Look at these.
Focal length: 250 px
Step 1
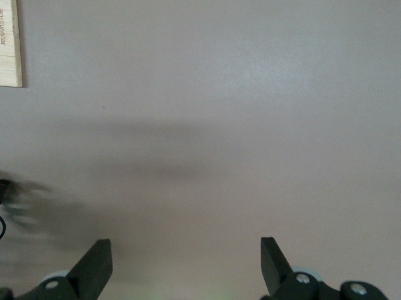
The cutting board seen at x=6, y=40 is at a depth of twenty-one inches.
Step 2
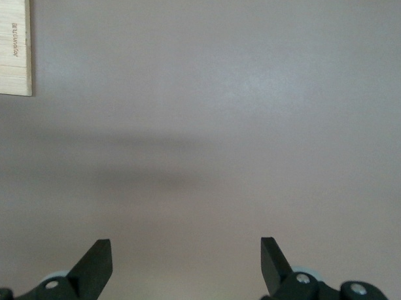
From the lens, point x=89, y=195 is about twenty-five inches away.
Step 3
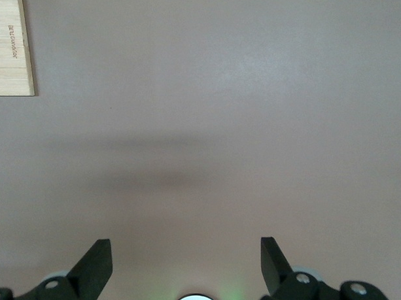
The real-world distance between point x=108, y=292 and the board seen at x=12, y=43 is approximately twenty-seven inches.
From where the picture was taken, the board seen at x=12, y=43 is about twenty-three inches away.
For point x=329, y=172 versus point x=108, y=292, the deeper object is point x=108, y=292.
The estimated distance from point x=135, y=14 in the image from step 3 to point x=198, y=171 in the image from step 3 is fifteen inches.
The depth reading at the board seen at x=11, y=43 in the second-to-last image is twenty-two inches.
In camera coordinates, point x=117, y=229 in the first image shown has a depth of twenty-five inches.
